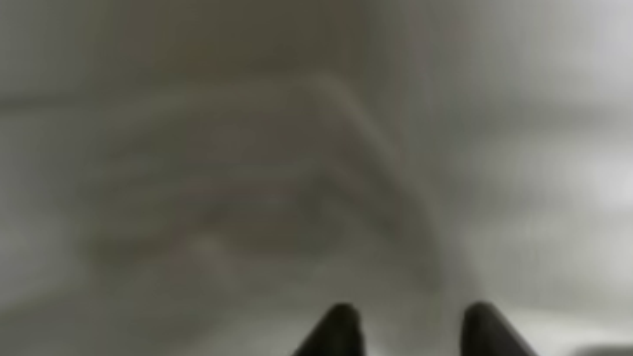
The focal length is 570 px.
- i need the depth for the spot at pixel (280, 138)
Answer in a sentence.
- The distance between the lens and the spot at pixel (280, 138) is 121 mm.
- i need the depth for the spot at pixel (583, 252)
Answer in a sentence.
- The distance between the lens and the spot at pixel (583, 252) is 123 mm.
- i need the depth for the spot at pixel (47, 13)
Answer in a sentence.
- The distance between the lens and the spot at pixel (47, 13) is 119 mm.
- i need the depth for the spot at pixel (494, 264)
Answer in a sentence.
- The distance between the lens and the spot at pixel (494, 264) is 124 mm.
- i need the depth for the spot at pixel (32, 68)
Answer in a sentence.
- The distance between the lens and the spot at pixel (32, 68) is 120 mm.
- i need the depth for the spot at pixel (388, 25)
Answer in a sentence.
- The distance between the lens and the spot at pixel (388, 25) is 118 mm.
